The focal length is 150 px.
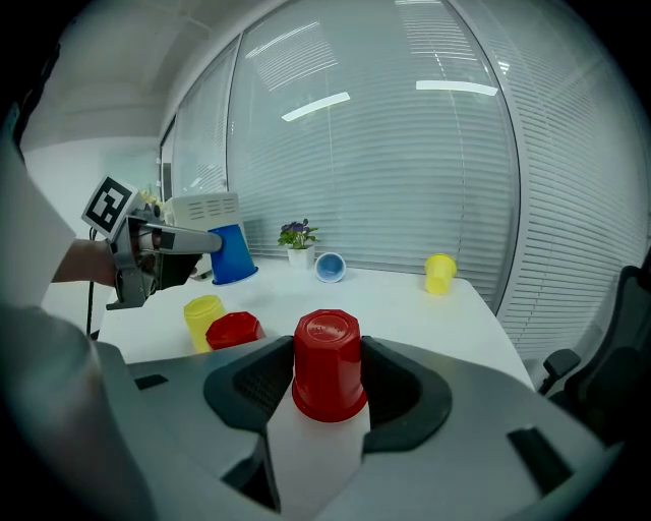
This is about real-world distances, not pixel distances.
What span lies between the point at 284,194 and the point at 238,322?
1.679 feet

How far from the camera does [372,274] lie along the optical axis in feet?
1.332

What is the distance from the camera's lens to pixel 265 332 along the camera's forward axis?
216 mm

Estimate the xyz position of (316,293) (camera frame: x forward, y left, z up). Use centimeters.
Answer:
(32.4, 2.1, -7.1)

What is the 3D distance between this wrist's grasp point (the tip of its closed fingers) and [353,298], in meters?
0.201

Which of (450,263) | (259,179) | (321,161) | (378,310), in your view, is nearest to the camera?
(378,310)

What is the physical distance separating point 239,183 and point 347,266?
60.5 centimetres

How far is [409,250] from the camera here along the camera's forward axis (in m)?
0.400

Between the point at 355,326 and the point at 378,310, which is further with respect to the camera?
the point at 378,310

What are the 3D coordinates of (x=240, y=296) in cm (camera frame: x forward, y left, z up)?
(32.3, 19.9, -8.4)

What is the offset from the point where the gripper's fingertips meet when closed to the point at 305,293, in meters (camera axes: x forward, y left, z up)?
(0.221, 0.039, -0.019)

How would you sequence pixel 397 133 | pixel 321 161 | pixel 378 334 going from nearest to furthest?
pixel 378 334
pixel 397 133
pixel 321 161

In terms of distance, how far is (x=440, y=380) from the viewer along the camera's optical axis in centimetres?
4.0

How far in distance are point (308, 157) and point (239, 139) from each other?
1.347 ft

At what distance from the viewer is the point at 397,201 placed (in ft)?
1.245

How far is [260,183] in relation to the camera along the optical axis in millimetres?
558

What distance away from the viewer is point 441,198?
0.324 meters

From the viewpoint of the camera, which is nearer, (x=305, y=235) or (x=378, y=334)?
(x=378, y=334)

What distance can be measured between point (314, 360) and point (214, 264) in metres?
0.185

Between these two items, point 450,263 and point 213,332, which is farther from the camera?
point 450,263

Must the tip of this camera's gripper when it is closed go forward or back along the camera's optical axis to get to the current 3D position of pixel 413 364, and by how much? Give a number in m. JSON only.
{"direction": "back", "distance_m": 0.053}

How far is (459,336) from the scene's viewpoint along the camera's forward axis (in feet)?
0.540

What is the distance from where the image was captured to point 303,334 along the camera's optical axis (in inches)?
3.67

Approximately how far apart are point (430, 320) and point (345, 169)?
1.417ft

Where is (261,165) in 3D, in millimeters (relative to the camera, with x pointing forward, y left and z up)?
(531, 259, 381)

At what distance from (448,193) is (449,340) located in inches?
13.61

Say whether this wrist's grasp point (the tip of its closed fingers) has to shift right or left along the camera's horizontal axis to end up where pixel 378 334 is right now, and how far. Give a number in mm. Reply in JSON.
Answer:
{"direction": "right", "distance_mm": 80}
